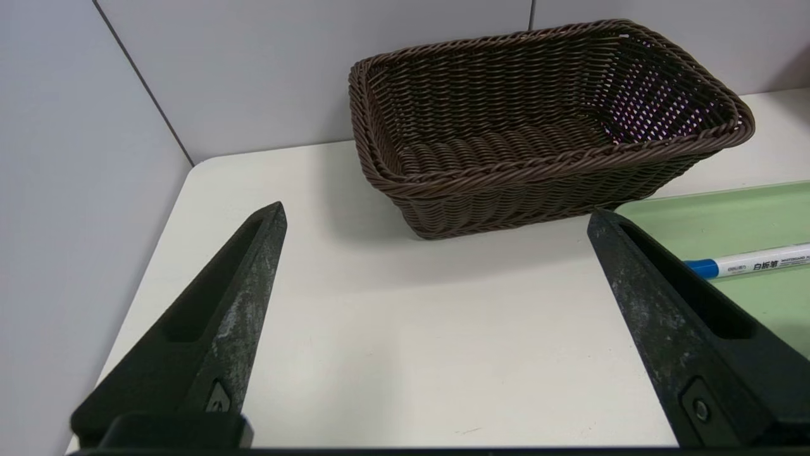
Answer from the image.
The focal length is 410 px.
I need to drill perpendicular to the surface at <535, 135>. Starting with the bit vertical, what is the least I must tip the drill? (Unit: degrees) 1°.
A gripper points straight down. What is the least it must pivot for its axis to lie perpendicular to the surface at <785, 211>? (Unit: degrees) 1°.
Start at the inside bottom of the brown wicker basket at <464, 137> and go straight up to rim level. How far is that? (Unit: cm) 9.2 cm.
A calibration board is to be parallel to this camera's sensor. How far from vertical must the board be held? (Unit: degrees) 47°.
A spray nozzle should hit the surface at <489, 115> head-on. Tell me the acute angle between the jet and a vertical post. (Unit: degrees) 80°.
